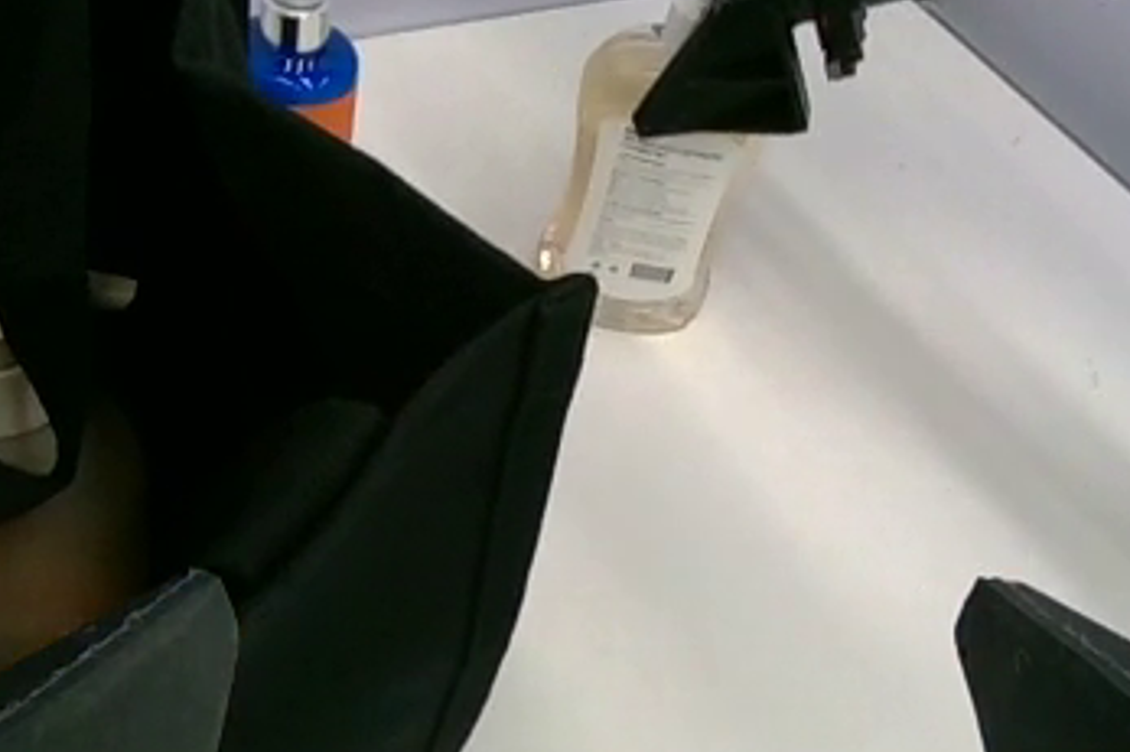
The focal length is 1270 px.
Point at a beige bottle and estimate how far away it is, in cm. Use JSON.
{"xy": [636, 226], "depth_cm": 61.3}
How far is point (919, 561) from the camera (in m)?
0.616
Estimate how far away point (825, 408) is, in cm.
66.9
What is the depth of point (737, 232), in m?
0.743
